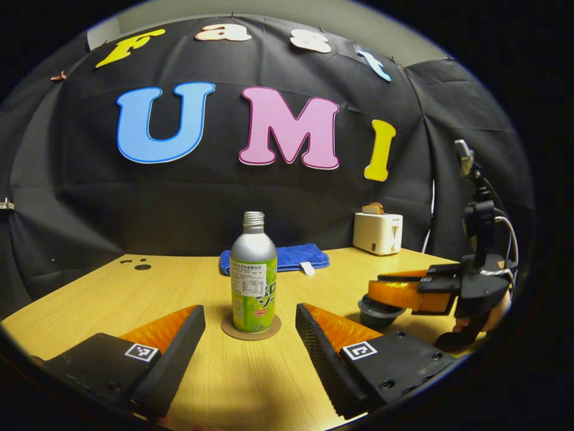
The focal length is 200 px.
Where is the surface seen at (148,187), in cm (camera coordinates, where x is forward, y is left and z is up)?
(45.0, 40.2, 10.0)

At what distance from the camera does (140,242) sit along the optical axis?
490 millimetres

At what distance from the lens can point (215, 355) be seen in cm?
16.6

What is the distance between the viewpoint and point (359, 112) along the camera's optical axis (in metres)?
0.626

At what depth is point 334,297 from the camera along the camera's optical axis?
36.1 cm

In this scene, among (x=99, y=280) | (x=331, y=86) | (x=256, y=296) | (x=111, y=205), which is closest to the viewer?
(x=256, y=296)

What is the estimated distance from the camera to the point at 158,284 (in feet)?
1.146

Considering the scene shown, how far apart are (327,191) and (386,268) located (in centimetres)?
36.4

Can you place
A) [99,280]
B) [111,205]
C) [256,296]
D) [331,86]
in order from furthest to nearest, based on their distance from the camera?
[331,86], [111,205], [99,280], [256,296]

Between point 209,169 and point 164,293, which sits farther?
point 209,169

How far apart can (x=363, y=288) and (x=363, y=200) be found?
0.455 m

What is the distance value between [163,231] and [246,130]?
446 mm

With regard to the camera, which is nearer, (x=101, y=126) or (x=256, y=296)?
(x=256, y=296)

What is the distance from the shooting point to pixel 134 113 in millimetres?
353

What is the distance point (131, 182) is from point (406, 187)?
3.663 ft

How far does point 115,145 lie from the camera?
0.359 metres

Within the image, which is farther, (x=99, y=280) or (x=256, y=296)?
(x=99, y=280)

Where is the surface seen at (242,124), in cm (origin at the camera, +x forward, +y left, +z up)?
(49.9, 11.9, 30.8)

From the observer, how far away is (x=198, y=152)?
47.9 centimetres

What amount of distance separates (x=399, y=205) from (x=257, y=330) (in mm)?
849

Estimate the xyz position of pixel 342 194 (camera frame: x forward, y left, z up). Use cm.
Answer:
(70.8, -21.6, 8.8)

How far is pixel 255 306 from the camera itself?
0.696ft

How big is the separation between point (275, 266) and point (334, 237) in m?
0.581
